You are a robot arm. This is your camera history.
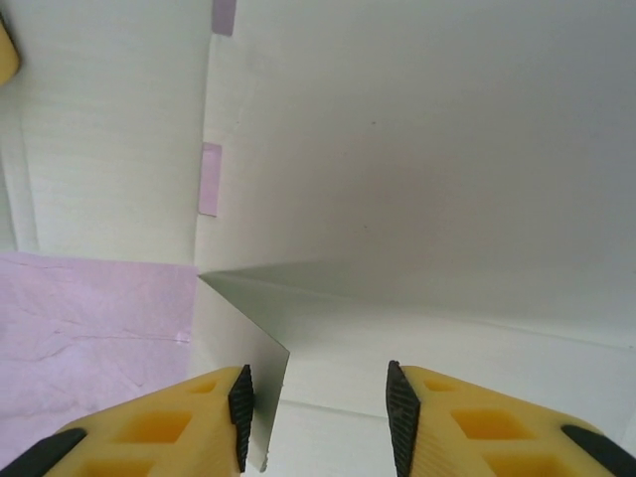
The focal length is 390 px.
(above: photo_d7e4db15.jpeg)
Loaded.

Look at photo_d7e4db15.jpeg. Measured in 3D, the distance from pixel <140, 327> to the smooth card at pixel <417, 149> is 14 centimetres.
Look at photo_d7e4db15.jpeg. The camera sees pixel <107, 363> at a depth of 18 centimetres.
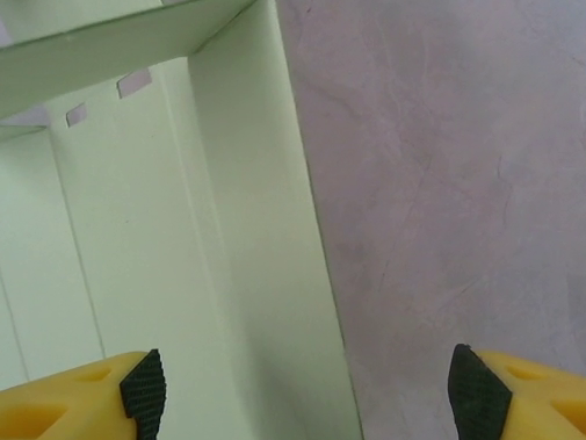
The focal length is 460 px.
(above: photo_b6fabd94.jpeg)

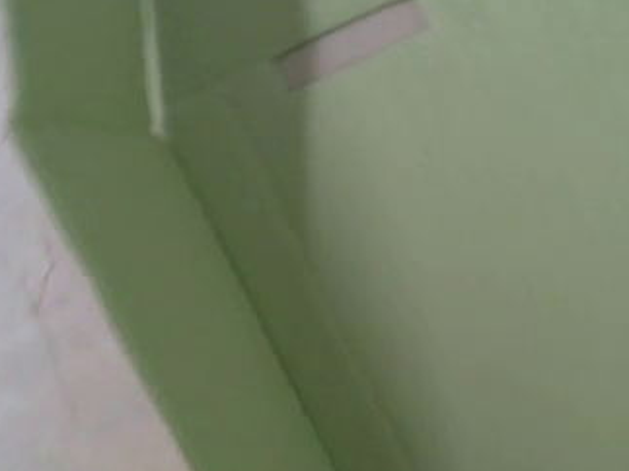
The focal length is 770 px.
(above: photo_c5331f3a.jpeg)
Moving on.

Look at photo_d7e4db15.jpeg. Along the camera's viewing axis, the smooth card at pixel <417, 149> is 12 centimetres out.
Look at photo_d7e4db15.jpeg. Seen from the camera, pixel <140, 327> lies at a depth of 17 centimetres.
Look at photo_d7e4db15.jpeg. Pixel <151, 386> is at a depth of 18 centimetres.
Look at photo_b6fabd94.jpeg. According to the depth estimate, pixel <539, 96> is 20 centimetres from the camera.
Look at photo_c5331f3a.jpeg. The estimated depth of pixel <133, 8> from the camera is 10 centimetres.
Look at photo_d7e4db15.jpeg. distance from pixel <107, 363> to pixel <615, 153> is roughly 21 centimetres
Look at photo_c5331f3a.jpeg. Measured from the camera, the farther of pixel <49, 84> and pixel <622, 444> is pixel <622, 444>.
